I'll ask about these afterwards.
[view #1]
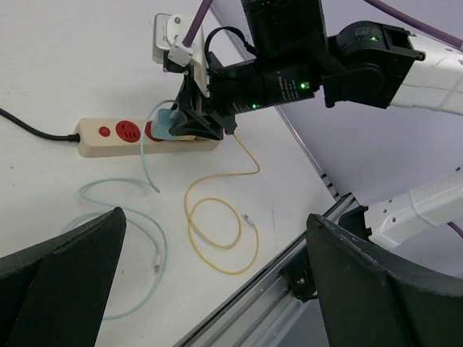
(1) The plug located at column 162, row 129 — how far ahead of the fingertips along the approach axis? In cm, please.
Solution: 26.3cm
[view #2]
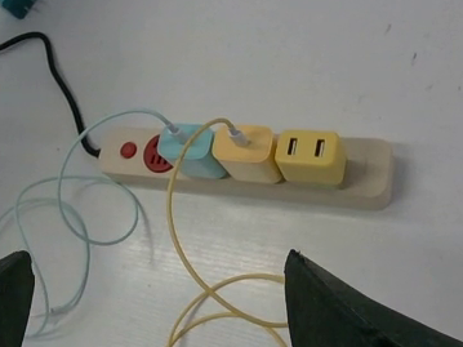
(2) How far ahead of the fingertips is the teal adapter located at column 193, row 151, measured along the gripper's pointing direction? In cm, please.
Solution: 18.3cm
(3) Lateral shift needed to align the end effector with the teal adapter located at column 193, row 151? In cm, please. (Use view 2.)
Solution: Right by 1.8cm
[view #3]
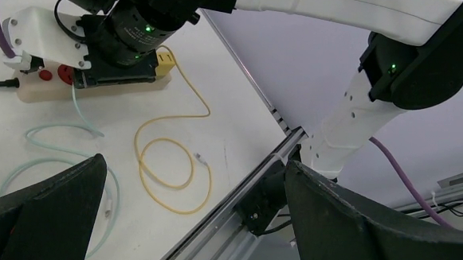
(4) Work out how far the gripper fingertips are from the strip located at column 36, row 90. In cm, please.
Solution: 32.6cm
